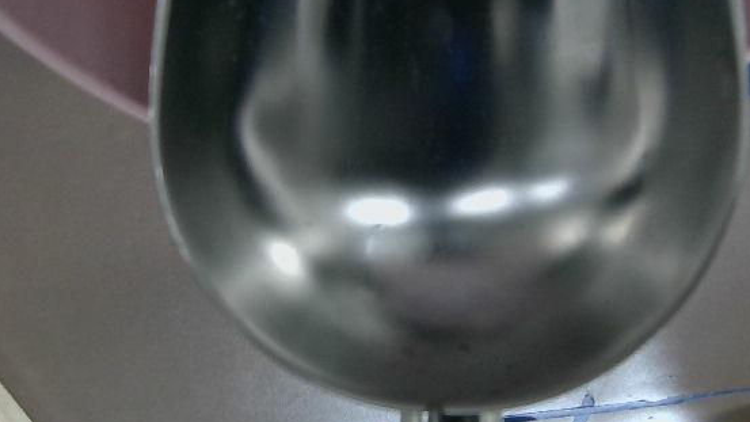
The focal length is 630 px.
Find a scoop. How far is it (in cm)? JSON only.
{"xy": [449, 92], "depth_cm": 9.2}
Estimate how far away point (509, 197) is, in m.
0.094
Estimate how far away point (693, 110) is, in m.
0.104
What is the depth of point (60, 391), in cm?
33.3
